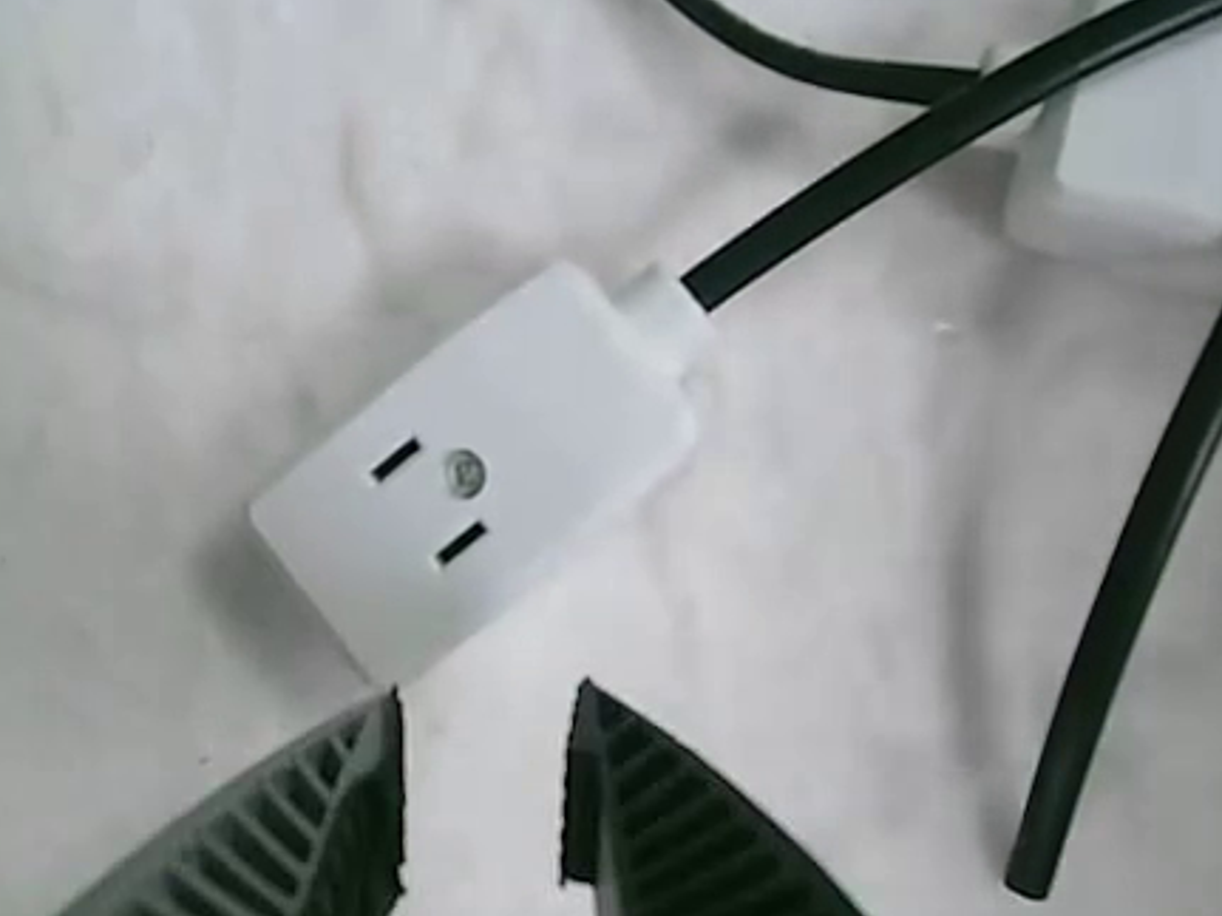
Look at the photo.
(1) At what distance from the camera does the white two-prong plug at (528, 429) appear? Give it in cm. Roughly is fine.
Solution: 13 cm
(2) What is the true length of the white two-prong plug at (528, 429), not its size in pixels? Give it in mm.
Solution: 49 mm
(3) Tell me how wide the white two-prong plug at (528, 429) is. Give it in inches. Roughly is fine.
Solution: 1 in
